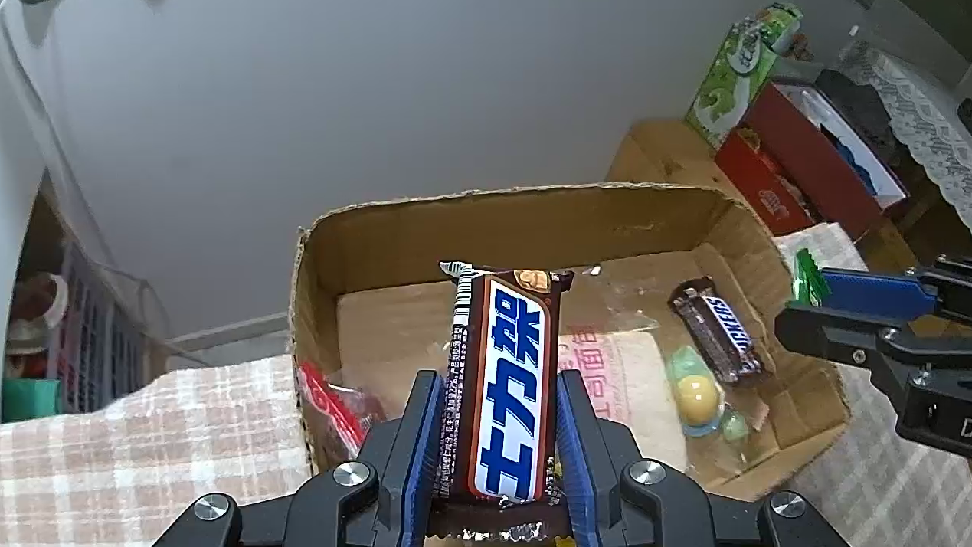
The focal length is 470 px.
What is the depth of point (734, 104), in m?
0.762
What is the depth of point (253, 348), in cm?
88.4
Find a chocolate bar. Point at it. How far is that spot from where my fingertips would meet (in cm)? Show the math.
Where the fingertips would meet: at (498, 385), depth ≈ 13.1 cm
Chocolate bar: at (497, 436), depth ≈ 10.2 cm
Forward = object depth - fingertip depth = 10.2 - 13.1 = -2.9 cm
Right of the fingertips ≈ 0.0 cm
Down from the fingertips ≈ 0.4 cm
Straight-line distance = sqrt(forward^2 + right^2 + down^2) = sqrt((-2.9)^2 + 0.0^2 + 0.4^2) = 2.9 cm
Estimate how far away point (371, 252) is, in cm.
22.7
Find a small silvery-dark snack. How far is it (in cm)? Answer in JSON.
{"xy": [727, 346], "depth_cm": 24.5}
